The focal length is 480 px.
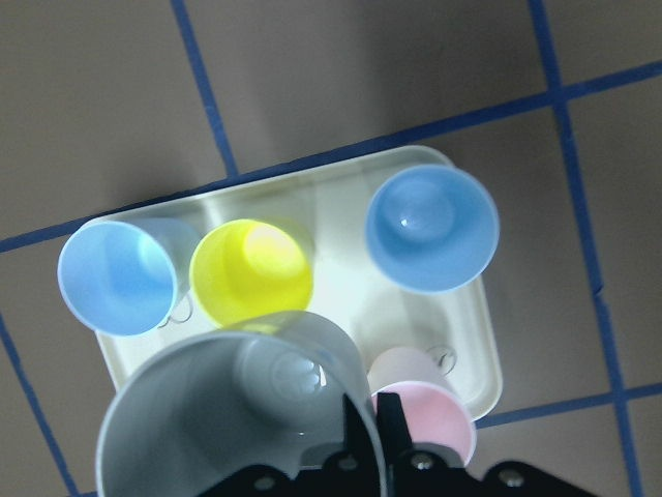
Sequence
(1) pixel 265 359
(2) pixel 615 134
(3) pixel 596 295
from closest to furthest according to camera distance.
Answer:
(1) pixel 265 359, (2) pixel 615 134, (3) pixel 596 295

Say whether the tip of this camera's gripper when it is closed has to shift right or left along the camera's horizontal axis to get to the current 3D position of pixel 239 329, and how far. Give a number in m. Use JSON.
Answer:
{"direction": "left", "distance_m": 0.040}

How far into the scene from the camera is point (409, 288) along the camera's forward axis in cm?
26.9

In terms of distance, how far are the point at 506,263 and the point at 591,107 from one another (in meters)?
0.121

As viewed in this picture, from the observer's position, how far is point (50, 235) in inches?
14.76

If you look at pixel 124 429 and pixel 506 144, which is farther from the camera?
pixel 506 144

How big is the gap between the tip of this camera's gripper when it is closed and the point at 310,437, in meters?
0.054

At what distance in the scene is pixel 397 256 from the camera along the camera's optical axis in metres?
0.307

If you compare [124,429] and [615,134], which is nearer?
[124,429]

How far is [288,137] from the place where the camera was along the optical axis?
0.345m

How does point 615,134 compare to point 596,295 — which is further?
point 596,295

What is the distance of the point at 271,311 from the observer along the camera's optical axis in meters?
0.325

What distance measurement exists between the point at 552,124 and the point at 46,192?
378 millimetres

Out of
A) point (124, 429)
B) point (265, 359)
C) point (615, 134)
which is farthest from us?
point (615, 134)

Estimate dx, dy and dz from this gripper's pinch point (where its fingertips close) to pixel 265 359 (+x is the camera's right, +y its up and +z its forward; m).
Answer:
(-0.043, 0.009, 0.050)

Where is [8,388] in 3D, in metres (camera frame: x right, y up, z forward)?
(-0.280, -0.121, 0.407)

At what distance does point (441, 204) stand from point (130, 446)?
247 millimetres

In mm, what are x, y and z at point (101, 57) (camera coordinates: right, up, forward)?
(-169, 138, 345)

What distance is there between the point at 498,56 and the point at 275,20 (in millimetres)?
154

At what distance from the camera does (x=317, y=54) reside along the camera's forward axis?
33.3 centimetres

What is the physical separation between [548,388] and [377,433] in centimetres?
29.6

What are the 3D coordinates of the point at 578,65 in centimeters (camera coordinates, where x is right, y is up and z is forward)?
(16.4, 12.3, 32.1)

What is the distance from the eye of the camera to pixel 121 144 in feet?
1.170

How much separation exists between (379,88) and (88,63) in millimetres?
212

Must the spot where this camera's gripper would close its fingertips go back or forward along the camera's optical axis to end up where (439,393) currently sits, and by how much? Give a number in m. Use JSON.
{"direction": "forward", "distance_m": 0.147}

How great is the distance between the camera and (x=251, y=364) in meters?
0.209

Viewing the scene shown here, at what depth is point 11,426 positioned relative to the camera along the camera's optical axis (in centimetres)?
41.3
